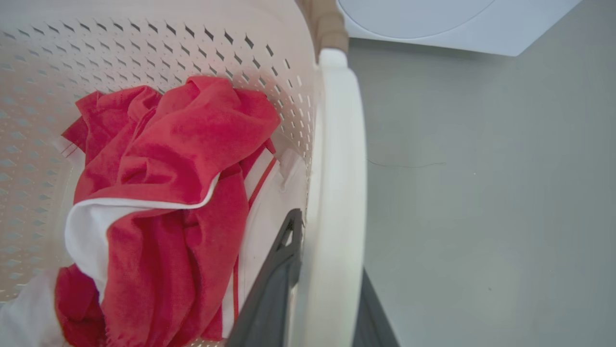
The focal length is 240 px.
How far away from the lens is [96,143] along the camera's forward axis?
193mm

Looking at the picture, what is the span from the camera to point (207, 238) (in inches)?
5.77

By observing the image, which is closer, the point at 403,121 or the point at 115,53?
the point at 115,53

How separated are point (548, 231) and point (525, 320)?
0.237 ft

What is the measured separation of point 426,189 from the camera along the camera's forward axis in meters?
0.194

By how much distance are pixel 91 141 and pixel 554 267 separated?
390mm

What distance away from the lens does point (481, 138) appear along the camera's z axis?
0.195 m

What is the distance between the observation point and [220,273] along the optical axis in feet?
0.498

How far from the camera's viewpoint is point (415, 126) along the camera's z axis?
0.660 feet

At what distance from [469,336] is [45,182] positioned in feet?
1.248

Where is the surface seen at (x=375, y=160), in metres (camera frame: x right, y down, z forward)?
(0.058, -0.011, 0.201)

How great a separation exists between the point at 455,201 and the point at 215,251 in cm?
18.5

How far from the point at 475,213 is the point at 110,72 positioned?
299 millimetres

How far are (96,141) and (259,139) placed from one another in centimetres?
15.2

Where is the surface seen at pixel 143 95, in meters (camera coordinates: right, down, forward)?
(-0.120, -0.058, 0.170)

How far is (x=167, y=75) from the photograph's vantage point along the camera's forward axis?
160mm

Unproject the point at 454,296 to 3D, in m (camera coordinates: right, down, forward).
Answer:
(0.115, 0.095, 0.181)

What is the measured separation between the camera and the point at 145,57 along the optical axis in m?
0.150

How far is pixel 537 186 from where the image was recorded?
0.608ft
